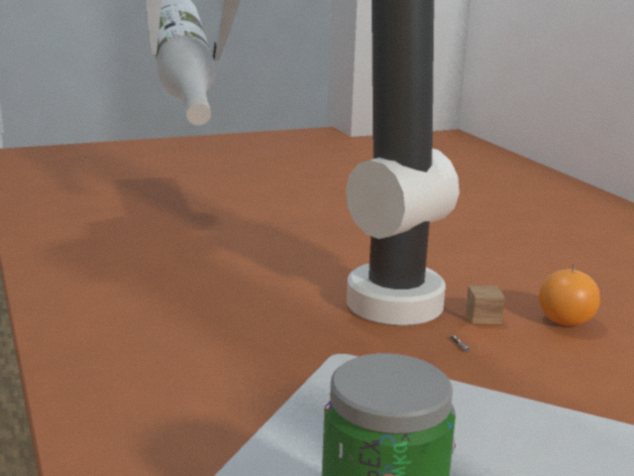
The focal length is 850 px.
Q1. Going by depth from the camera, is the jar located at (388, 418) the nearer one relative to the block located at (484, 304)? Yes or no?
A1. Yes.

Q2. Say the depth of the bottle located at (185, 59). Measure in cm.
A2. 109.7 centimetres.

Q3. How much is the distance from the jar located at (388, 418) to the bottle located at (185, 59) in cm?
A3. 71.5 centimetres.

